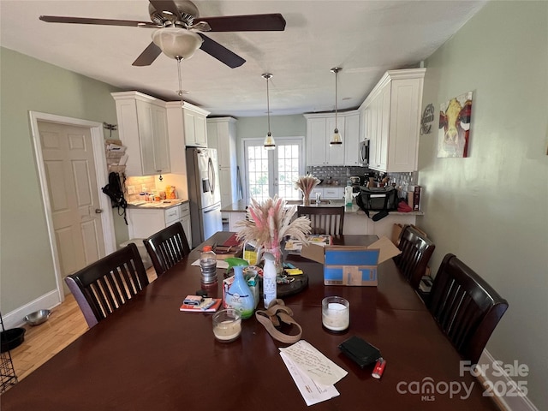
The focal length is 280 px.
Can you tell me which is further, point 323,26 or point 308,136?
point 308,136

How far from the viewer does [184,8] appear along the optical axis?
141cm

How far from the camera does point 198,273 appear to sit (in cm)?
170

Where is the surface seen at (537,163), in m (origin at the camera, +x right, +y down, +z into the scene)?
(1.42, -0.22, 1.50)

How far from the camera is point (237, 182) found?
659cm

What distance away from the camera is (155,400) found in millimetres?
803

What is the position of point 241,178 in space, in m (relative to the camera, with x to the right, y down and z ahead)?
(-0.79, -0.65, 6.65)

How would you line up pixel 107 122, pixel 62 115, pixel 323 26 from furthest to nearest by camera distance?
pixel 107 122
pixel 62 115
pixel 323 26

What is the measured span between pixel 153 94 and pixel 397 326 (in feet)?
14.5

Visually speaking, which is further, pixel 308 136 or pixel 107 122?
pixel 308 136

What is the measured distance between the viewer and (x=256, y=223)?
1447 millimetres

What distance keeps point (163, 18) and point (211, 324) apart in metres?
1.50

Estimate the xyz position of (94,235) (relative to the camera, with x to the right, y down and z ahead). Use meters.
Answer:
(-2.30, 0.38, 3.56)

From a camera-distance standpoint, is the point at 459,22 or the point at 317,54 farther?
the point at 317,54

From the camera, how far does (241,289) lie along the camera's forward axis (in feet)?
3.82

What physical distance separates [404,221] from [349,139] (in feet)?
9.24

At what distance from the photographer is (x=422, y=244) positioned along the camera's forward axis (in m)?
1.66

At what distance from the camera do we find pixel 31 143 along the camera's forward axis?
2668 millimetres

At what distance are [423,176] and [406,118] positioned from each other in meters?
0.69

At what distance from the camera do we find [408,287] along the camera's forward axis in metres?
1.46

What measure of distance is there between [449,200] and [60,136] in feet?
13.3

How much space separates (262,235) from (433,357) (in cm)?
86

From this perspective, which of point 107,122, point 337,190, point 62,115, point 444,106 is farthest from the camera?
point 337,190
